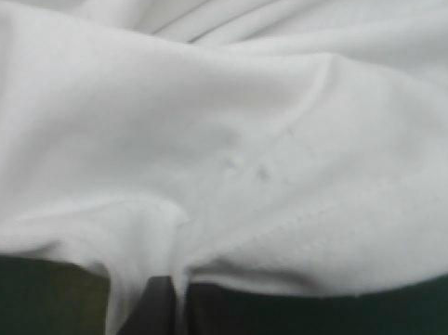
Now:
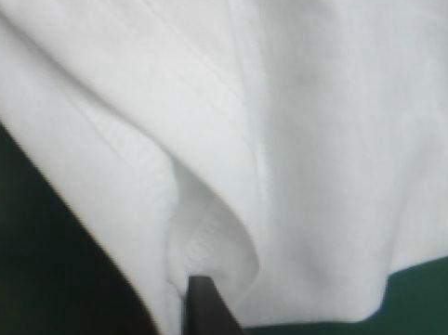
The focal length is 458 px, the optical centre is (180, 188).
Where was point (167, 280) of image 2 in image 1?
moved
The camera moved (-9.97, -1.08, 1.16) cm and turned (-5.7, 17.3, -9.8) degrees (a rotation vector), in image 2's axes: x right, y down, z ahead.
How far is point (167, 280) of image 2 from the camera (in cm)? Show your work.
In image 1: it moved, so can't triangulate
Depth by eye ~ 11.1 cm
